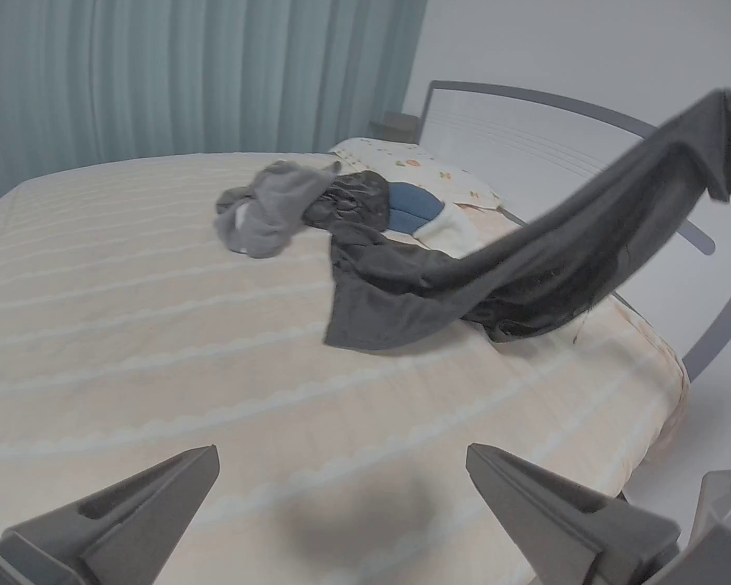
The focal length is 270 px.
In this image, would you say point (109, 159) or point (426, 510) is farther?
point (109, 159)

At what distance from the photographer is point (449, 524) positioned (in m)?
0.162

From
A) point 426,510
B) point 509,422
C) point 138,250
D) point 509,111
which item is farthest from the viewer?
point 509,111

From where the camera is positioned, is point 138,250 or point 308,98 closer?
point 138,250

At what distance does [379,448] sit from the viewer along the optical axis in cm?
20.6

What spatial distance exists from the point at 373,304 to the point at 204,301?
0.211 meters

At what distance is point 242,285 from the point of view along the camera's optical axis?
1.108 feet

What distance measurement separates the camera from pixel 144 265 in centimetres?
32.6

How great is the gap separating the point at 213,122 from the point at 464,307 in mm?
1555

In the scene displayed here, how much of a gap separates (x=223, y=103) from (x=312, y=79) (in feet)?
1.583

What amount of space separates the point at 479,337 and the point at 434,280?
0.108 m

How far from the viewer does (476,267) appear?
11.22 inches

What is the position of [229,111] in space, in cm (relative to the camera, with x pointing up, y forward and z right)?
(96.3, 117.0, -68.1)

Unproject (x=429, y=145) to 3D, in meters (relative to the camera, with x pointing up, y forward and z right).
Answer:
(0.719, 1.247, 0.321)

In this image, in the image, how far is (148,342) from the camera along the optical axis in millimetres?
229

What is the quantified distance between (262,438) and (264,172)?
437 millimetres

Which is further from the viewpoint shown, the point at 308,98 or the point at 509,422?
the point at 308,98

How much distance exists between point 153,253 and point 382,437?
42.4cm

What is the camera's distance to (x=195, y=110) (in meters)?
1.094

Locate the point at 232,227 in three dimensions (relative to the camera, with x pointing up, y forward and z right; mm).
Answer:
(112, 415, -220)

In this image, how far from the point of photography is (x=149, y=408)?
17.9 centimetres

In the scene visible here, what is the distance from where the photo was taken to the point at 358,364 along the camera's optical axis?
0.275 meters

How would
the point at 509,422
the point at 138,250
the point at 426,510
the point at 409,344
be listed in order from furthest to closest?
1. the point at 138,250
2. the point at 409,344
3. the point at 509,422
4. the point at 426,510
